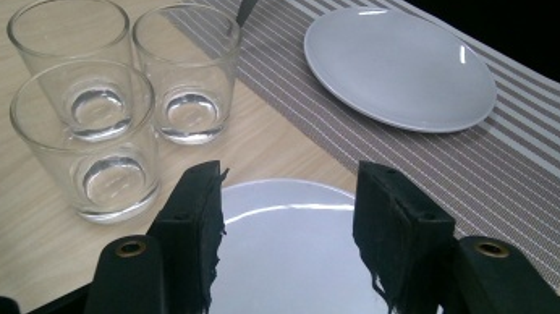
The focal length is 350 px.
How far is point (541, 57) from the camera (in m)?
0.439
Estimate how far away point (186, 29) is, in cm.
27.5
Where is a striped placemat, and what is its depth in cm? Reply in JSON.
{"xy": [509, 172], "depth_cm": 31.3}
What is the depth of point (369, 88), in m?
0.352
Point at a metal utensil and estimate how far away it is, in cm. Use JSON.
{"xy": [245, 12], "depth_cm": 39.3}
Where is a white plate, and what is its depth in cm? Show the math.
Position in the image: (392, 63)
Opposite edges: (307, 36), (492, 103)
Apparent size = sqrt((492 - 307)^2 + (103 - 36)^2) = 197 px
True size: about 19.6 cm
Distance = focal length * true size / apparent size = 350 * 19.6 / 197 = 34.8 cm
